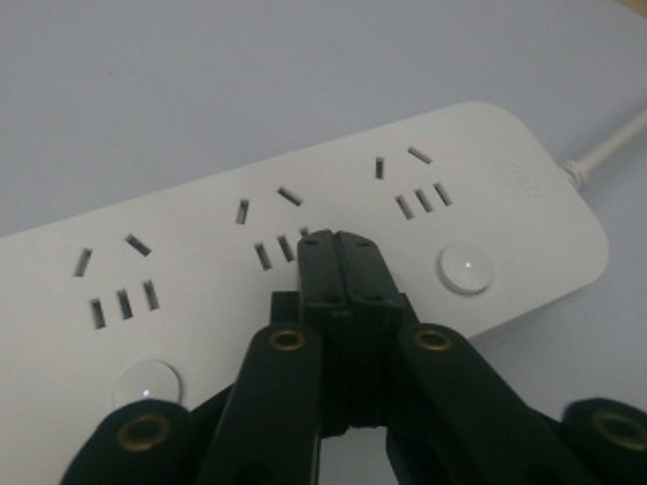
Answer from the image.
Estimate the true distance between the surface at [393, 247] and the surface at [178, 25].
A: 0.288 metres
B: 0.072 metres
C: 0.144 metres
C
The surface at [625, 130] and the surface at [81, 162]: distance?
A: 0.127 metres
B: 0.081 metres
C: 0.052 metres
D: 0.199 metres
D
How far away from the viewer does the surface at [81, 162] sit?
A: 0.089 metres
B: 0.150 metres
B
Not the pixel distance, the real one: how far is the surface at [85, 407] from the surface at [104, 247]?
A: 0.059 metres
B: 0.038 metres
B
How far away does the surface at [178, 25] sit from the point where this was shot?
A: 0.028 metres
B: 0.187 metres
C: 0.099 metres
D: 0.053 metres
B
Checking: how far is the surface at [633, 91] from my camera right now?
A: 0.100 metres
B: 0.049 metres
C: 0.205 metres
C
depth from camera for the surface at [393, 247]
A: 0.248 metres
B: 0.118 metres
B
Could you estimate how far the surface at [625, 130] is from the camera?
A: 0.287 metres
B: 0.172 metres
B
